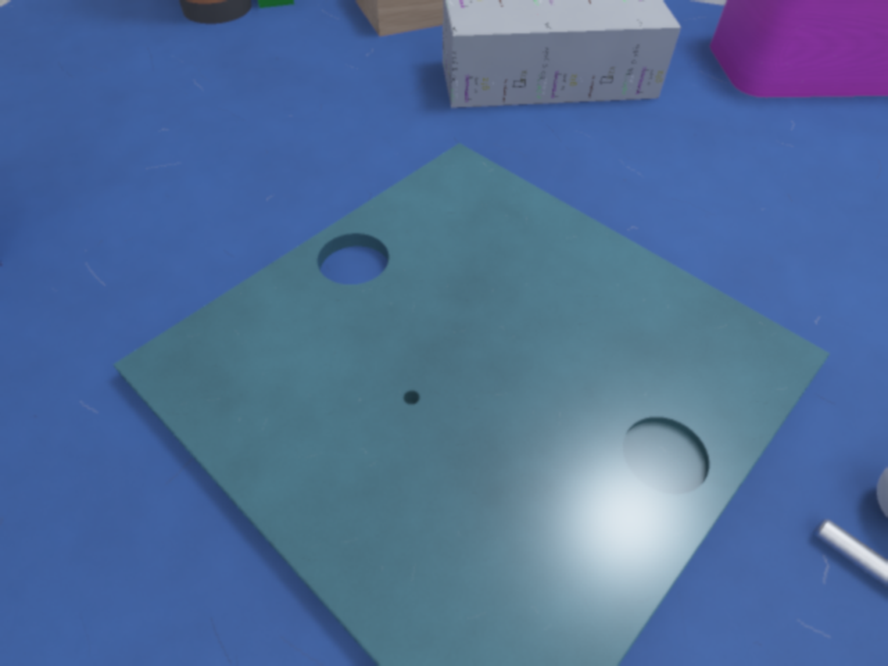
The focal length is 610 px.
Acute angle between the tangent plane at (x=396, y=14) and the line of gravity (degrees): 0
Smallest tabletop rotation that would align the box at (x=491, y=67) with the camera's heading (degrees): 83
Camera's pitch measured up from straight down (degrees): 38
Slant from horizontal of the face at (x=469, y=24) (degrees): 0
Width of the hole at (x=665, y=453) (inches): 1.3
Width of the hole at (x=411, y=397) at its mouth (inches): 0.3
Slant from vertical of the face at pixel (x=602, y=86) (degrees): 0
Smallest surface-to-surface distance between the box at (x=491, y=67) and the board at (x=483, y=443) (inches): 1.9
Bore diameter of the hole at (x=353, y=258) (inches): 1.4
